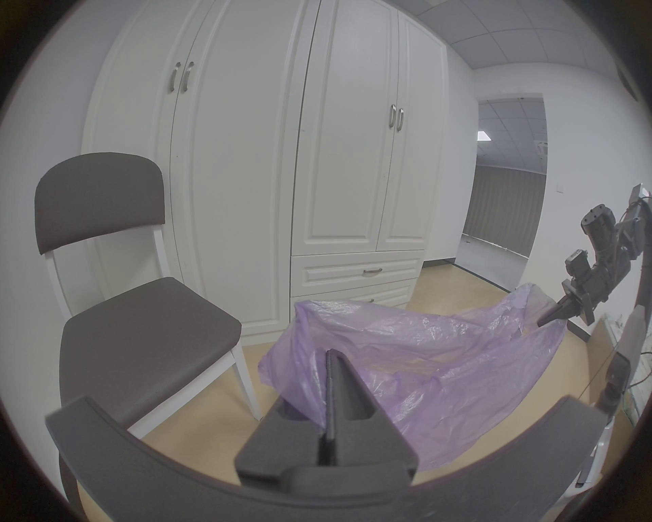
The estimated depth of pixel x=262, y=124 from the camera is 44.1 cm.
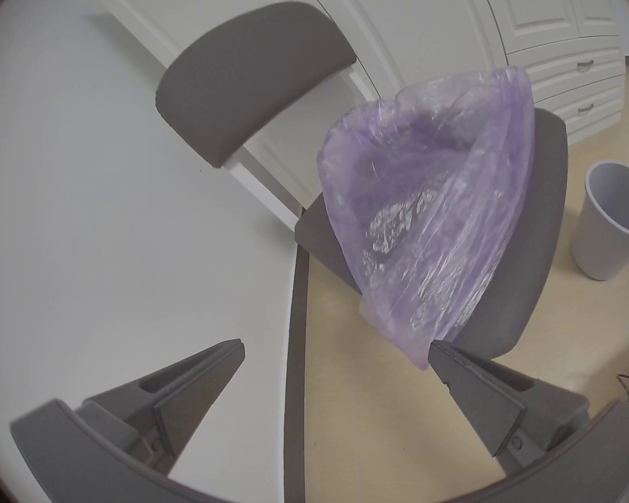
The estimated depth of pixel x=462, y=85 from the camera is 21.0 cm.
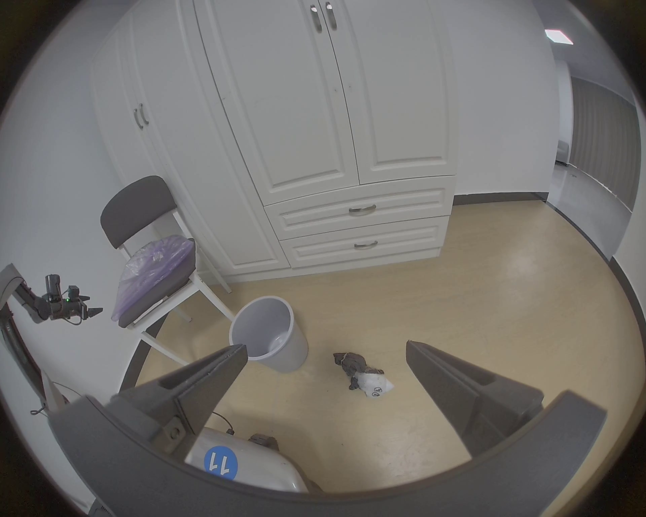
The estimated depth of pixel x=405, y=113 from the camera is 43.3 cm.
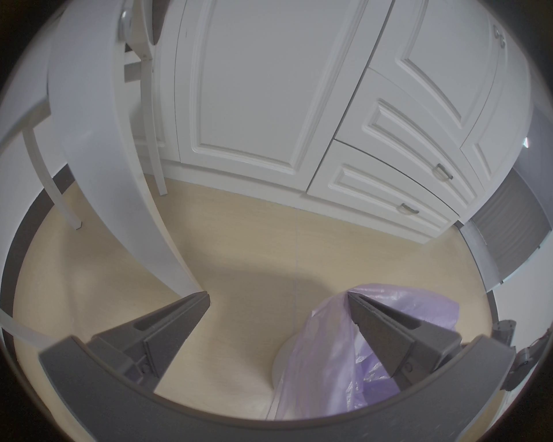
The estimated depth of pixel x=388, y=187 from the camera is 39.9 cm.
